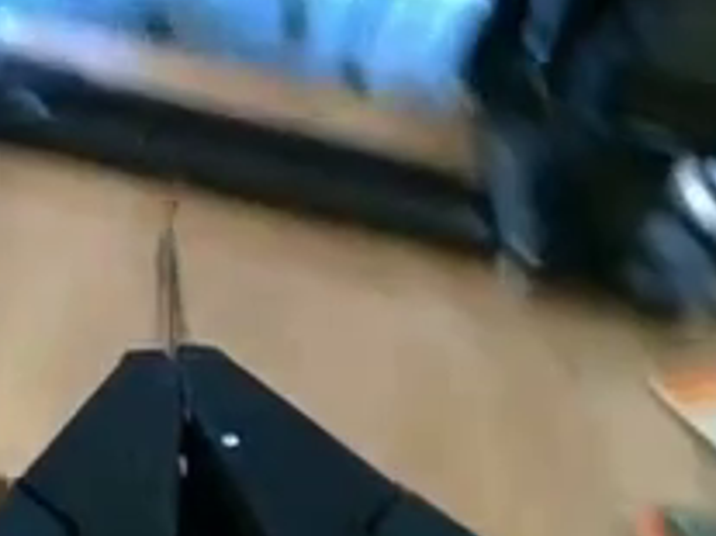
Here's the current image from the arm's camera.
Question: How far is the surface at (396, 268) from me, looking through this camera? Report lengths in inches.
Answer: About 25.2 inches

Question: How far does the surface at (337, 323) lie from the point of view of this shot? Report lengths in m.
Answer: About 0.587 metres

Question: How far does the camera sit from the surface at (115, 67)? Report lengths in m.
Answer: About 0.698 metres

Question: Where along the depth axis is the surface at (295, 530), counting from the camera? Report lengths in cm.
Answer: About 7.2 centimetres

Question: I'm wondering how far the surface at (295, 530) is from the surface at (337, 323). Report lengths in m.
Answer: About 0.514 metres

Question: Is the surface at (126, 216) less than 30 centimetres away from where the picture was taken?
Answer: No

